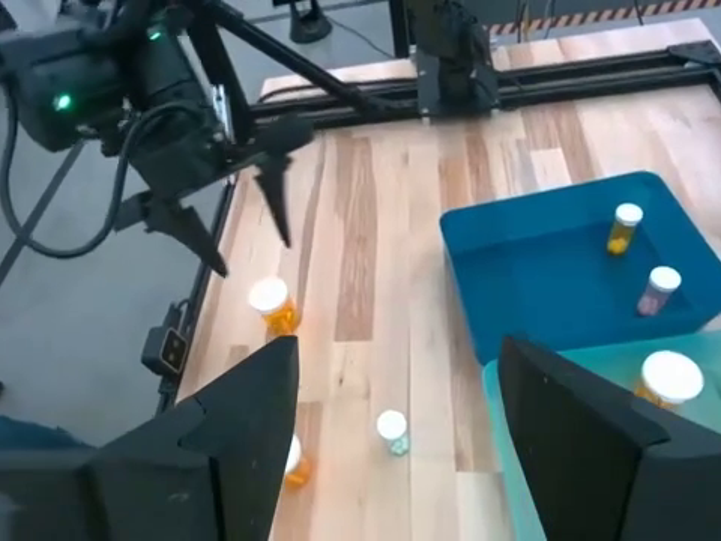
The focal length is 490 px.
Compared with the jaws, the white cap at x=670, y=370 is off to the right.
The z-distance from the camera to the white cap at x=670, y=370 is 42.0 cm.
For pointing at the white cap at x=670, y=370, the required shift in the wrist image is down.
